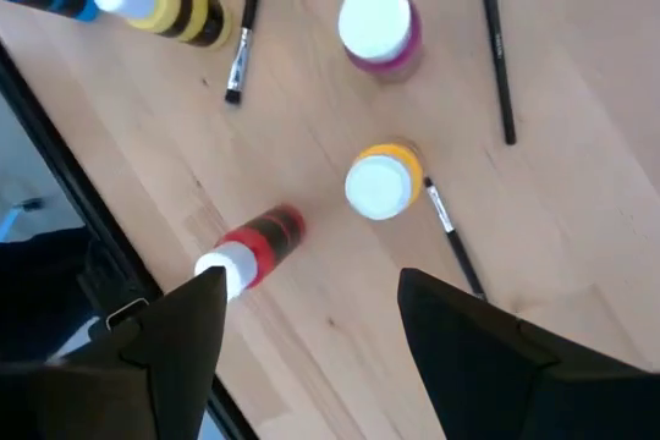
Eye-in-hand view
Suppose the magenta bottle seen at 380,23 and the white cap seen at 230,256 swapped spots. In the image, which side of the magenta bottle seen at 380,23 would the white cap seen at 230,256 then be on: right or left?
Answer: right
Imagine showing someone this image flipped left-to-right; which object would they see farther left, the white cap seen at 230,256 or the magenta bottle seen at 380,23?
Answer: the magenta bottle
